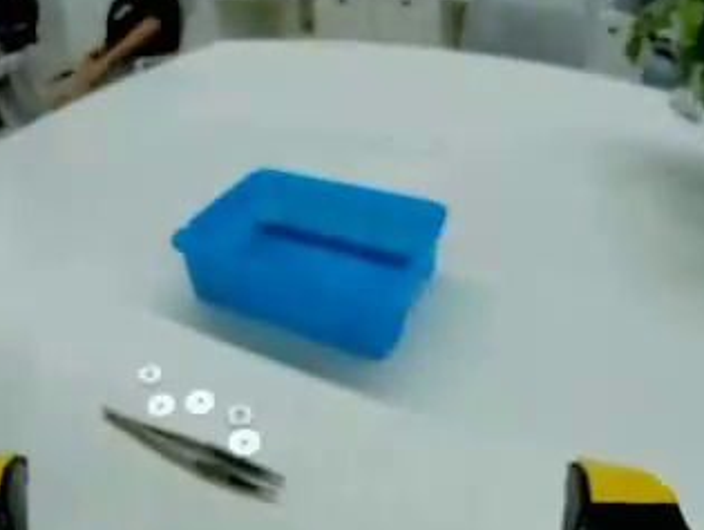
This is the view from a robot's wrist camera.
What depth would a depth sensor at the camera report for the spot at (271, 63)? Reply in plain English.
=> Roughly 91.0 centimeters.
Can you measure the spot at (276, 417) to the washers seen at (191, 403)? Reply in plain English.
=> That's roughly 5.4 centimeters.
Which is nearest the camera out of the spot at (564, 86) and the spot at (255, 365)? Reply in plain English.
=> The spot at (255, 365), it seems.
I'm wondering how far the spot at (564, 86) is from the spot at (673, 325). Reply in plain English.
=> 62.8 centimeters
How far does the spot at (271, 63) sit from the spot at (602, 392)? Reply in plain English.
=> My estimate is 87.5 centimeters.
